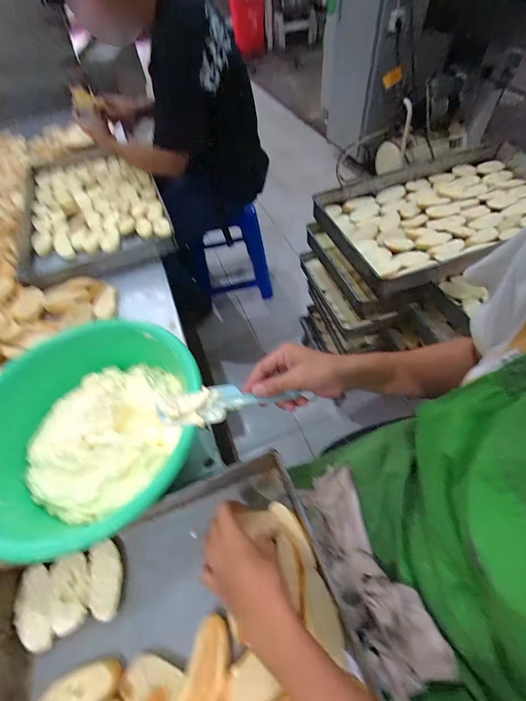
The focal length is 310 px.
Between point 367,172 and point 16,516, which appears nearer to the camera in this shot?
point 16,516

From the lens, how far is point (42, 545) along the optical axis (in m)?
0.313

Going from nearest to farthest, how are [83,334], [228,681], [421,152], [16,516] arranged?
[228,681] → [16,516] → [83,334] → [421,152]

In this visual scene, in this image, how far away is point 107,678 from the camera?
0.326 metres

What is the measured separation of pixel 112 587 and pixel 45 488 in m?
0.154

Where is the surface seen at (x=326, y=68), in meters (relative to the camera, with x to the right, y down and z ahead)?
(0.439, -1.946, 2.104)

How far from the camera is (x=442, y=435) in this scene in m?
0.294

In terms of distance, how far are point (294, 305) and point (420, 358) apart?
45.43 inches

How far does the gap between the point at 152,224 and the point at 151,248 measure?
0.386 ft

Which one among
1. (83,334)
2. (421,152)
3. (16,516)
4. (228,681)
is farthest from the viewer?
(421,152)

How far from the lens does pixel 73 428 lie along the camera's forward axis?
1.345ft

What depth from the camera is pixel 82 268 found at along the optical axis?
695 mm

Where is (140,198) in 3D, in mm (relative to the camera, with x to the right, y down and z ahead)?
(-353, -438, 880)

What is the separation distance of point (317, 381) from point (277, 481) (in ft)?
0.606

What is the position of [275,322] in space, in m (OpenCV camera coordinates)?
(0.063, -0.135, 1.469)

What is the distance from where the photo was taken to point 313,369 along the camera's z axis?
1.130 ft

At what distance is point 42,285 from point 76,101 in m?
0.631

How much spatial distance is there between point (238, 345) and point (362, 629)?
3.537ft

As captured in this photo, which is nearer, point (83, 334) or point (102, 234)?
point (83, 334)

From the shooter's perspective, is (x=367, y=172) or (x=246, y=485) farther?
(x=367, y=172)

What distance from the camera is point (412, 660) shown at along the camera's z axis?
0.316 meters

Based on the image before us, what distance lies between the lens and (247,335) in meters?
1.382

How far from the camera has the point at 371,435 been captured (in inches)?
19.25
